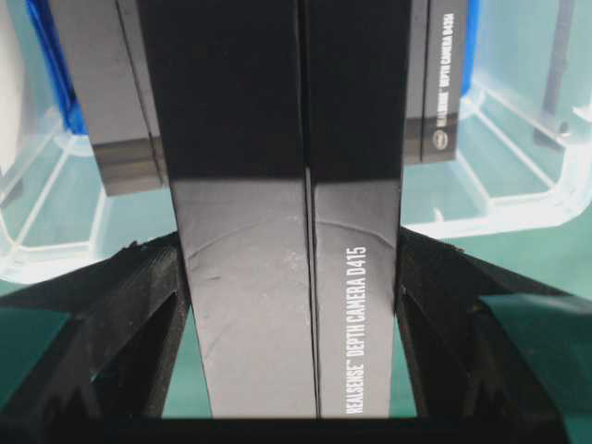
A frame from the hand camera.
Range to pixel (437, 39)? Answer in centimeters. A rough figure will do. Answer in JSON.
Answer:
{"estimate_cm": 31}
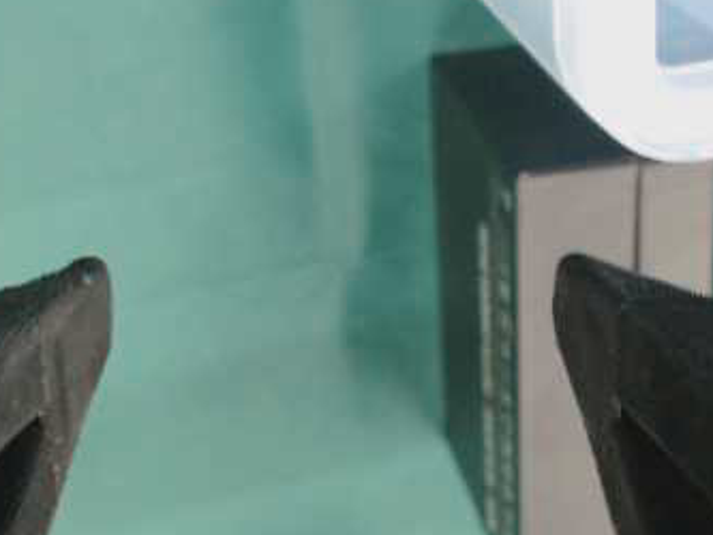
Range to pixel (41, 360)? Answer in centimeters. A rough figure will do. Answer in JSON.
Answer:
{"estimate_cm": 14}
